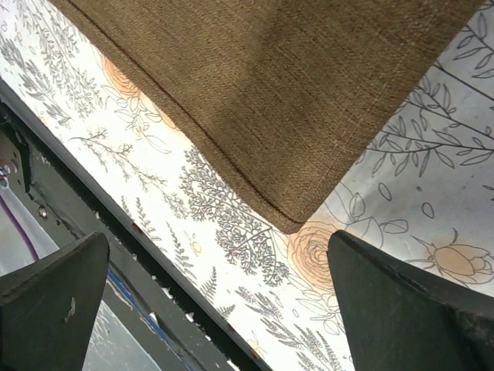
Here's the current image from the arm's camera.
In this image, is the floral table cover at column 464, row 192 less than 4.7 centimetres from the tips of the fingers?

Nope

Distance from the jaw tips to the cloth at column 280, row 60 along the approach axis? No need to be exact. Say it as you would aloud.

Four centimetres

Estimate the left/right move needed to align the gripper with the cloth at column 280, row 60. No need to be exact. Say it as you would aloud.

Right: two centimetres

